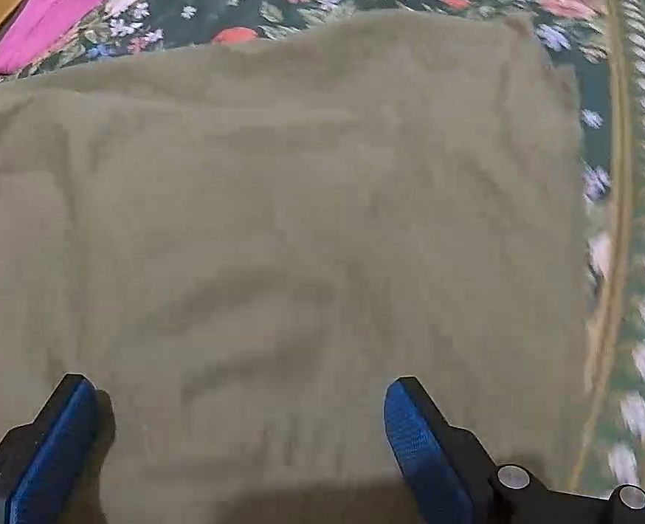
Report the depth value at the surface at (66, 384). (in mm) Digits only.
96
Which object lies further away from the lens, the surface at (452, 288) or the surface at (488, 100)?
surface at (488, 100)
I need to know if the surface at (596, 125) is closer than 280 mm to the camera.
Yes
camera to the surface at (311, 349) distance pls
(in mm) Digits only.
128
Guess how far the surface at (183, 114) is from the lens. (in mm) Digits only.
186
So how far away from us is the surface at (244, 123) in this picture (mm)? Digits only.
183
